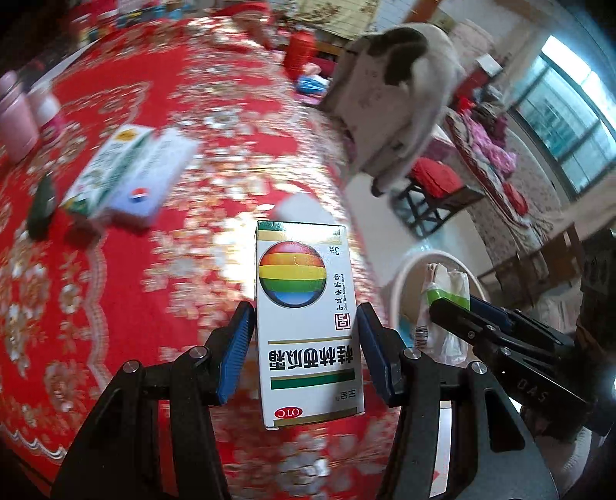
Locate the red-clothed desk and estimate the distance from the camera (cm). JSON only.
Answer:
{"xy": [116, 289], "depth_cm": 15.2}

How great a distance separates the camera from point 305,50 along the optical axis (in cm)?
82.6

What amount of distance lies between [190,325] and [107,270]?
0.093 meters

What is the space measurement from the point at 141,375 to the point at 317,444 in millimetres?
160

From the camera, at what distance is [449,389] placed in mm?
62

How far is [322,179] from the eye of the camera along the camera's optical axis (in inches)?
10.90

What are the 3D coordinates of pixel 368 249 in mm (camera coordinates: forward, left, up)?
(1252, -342, 14)

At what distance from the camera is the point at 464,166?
177.6cm

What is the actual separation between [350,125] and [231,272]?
85.1cm

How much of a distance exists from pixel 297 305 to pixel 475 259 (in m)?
2.040

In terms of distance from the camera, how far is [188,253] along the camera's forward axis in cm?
18.8

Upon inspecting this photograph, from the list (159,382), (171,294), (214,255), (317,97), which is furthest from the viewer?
(317,97)

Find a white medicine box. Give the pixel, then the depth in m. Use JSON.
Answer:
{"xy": [304, 319], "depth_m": 0.106}

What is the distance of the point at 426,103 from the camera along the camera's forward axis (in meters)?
0.459

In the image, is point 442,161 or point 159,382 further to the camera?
point 442,161

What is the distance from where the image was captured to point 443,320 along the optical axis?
0.135 metres

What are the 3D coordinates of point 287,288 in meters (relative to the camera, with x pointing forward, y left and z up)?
(0.110, 0.008, -0.017)

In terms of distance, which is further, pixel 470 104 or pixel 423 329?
pixel 470 104

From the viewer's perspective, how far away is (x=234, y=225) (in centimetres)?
21.4
